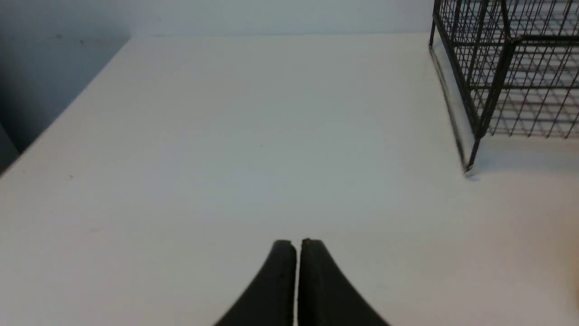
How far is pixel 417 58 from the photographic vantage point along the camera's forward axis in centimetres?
50.3

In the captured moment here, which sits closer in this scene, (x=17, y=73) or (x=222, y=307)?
(x=222, y=307)

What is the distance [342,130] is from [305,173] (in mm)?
72

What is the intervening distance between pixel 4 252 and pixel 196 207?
137mm

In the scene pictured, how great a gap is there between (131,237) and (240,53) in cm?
31.4

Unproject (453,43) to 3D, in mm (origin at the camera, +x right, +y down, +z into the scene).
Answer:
(165, -126, 416)

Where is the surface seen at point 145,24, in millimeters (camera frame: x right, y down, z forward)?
(-205, -203, 578)

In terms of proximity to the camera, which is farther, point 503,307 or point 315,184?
point 315,184

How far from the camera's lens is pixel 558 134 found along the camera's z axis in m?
0.380

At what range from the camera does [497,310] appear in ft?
0.829

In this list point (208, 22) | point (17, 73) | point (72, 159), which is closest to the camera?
point (72, 159)

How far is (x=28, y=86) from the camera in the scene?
66.2cm

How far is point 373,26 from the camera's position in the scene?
561 millimetres

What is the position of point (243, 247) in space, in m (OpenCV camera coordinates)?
(-0.035, 0.057, 0.293)

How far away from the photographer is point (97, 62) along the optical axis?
624mm

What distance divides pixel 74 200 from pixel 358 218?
23.0cm

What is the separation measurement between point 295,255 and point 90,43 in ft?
2.020

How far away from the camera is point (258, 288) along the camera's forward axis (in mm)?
87

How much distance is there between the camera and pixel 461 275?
271 millimetres

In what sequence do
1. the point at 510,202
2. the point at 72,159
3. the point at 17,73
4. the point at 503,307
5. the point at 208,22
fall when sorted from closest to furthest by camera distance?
1. the point at 503,307
2. the point at 510,202
3. the point at 72,159
4. the point at 208,22
5. the point at 17,73

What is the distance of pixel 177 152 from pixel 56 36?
0.369 metres

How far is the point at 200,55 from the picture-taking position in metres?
0.538

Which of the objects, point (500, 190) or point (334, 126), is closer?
point (500, 190)
